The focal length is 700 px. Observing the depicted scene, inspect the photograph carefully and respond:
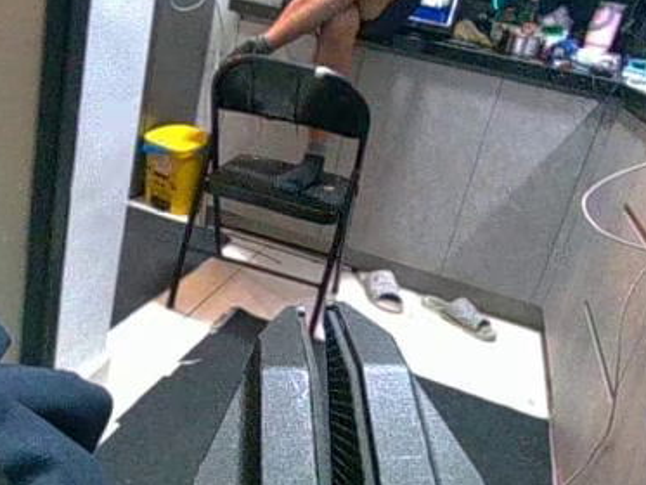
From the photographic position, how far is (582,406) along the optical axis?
138.7 centimetres

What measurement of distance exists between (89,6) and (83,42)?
0.167 ft

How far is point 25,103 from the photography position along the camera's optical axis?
956 millimetres

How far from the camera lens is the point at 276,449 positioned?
0.246 feet

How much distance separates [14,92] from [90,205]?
0.244m

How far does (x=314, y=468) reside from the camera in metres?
0.075

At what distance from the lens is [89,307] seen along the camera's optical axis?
47.76 inches

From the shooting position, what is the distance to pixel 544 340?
1954mm

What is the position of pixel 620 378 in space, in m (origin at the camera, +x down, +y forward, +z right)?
(0.226, 1.235, 0.491)

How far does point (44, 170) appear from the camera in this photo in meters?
1.007

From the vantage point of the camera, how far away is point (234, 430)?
80 millimetres

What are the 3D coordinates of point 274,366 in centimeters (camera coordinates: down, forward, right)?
(1.5, 8.6, -0.6)

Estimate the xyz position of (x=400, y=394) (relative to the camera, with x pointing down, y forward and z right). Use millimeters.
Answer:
(17, 80, 8)

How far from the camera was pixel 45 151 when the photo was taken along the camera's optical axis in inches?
39.30

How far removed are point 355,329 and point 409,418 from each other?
1.7cm

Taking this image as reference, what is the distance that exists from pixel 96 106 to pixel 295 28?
716 millimetres
